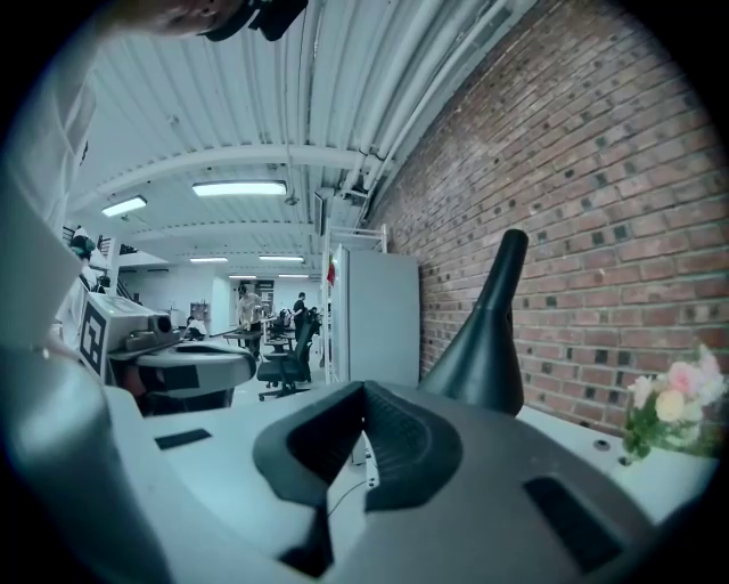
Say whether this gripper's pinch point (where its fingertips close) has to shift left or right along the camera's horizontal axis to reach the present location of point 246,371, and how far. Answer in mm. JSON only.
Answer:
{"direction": "left", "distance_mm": 91}

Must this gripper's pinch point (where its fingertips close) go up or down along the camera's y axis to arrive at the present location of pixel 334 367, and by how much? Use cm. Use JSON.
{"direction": "down", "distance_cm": 50.6}

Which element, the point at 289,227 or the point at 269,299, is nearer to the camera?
the point at 289,227

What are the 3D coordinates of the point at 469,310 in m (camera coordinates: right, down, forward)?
(0.544, 0.090, 0.804)

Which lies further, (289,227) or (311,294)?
(311,294)

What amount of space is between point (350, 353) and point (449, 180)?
1226 mm

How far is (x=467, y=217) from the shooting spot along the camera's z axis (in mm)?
798

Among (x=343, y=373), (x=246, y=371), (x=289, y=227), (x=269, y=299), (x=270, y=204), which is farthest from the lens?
(x=269, y=299)

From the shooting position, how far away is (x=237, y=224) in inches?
112.76

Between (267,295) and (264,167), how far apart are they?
3.04 metres

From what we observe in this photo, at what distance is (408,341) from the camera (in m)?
1.11

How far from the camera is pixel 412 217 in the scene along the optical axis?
4.371 ft

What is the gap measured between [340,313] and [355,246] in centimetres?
115.1

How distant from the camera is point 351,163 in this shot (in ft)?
5.37

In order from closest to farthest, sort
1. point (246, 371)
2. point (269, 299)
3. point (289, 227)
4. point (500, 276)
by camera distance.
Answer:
point (246, 371) → point (500, 276) → point (289, 227) → point (269, 299)

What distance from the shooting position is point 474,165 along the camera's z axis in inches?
27.59

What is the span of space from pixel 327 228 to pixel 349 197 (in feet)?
2.49

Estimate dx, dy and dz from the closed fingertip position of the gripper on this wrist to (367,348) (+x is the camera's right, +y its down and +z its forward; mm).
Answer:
(25, 283, 914)

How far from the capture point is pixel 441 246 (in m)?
1.02

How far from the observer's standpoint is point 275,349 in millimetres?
1995

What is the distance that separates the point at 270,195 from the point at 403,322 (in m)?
2.71

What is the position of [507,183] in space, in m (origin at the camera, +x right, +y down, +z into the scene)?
(0.625, -0.482, 0.545)

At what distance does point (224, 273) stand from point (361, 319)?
470.3 cm

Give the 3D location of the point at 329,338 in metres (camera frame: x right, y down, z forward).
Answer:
(-0.317, 0.410, 1.533)

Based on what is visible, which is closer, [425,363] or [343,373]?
[343,373]

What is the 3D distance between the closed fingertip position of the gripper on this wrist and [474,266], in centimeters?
89.4

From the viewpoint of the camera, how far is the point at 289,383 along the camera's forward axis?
1.61 m
